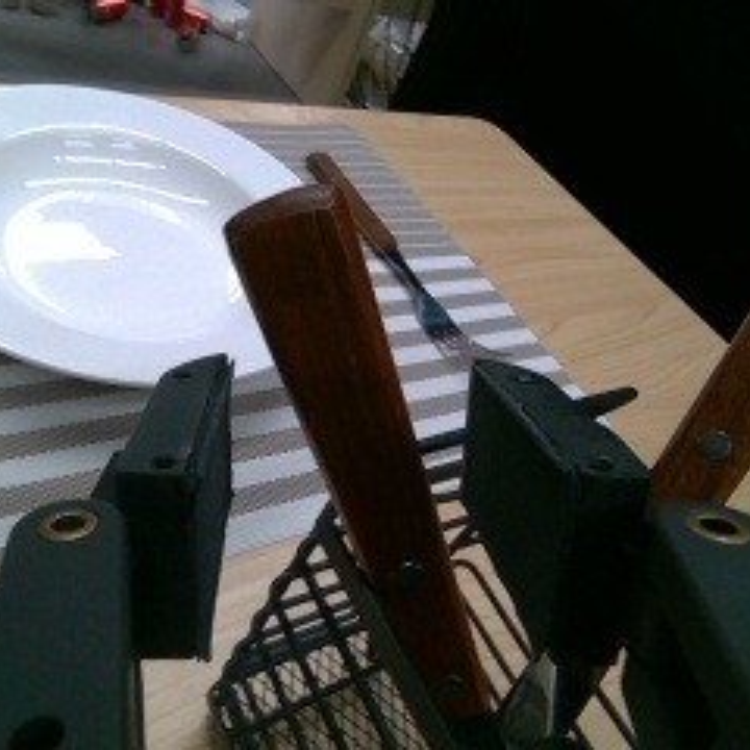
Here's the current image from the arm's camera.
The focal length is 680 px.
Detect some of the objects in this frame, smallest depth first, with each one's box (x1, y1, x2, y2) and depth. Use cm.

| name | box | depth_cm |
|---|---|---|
| fork with wooden handle | [225, 184, 491, 719] | 9.0 |
| fork with wooden handle | [306, 153, 509, 356] | 38.2 |

